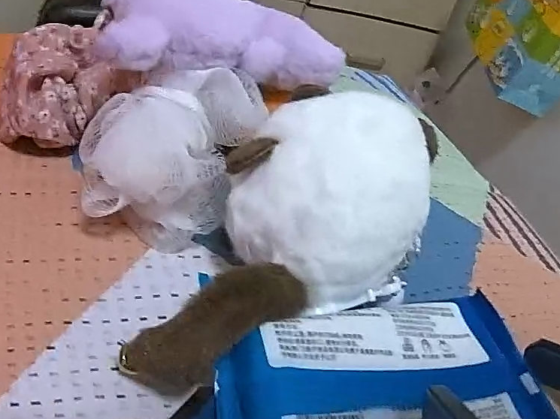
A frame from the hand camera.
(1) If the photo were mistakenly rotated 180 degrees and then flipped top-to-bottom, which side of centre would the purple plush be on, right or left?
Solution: right
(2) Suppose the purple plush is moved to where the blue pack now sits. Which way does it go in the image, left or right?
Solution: right
